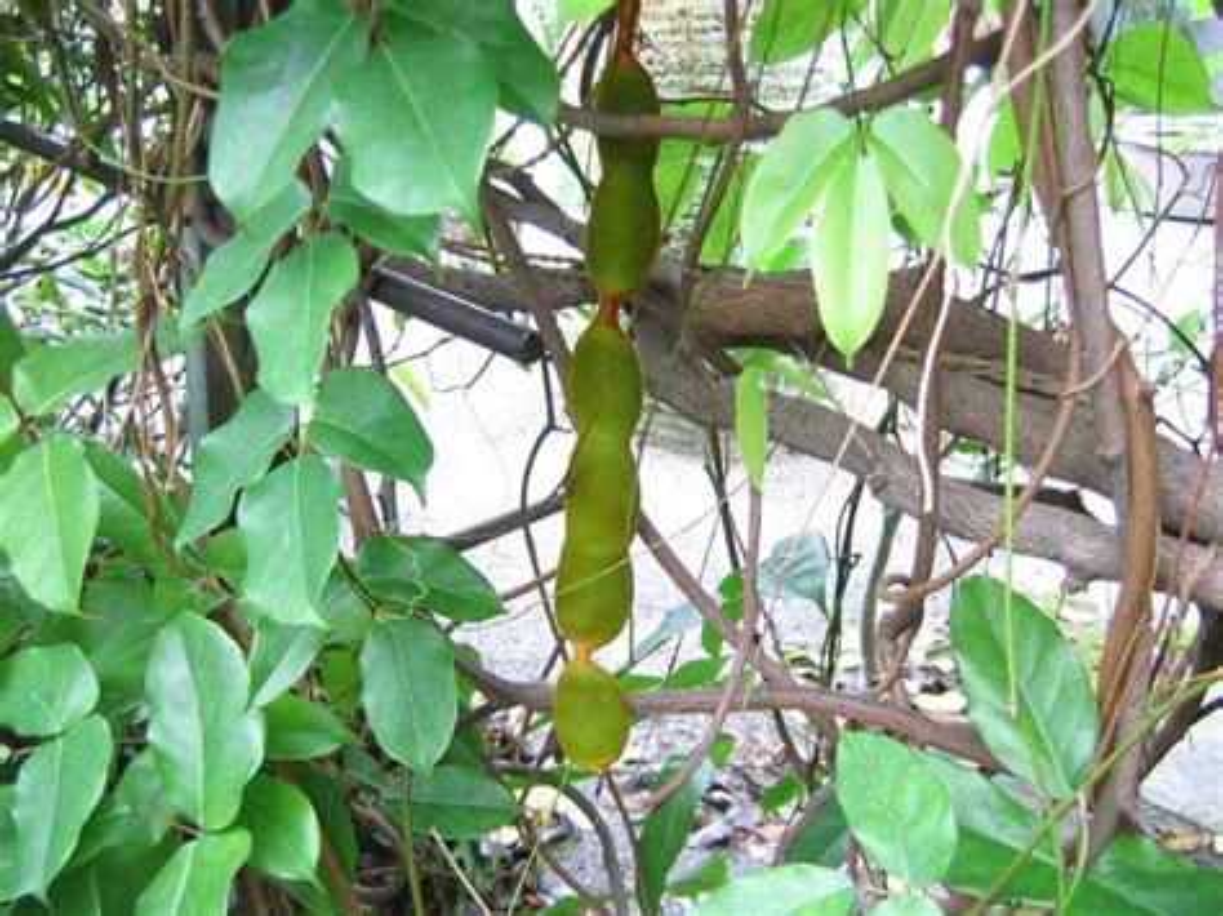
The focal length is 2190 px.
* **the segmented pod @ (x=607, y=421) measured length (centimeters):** 28
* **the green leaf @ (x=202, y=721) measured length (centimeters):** 9
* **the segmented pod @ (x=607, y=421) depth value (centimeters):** 81
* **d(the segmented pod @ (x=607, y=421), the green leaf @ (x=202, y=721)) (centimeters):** 19
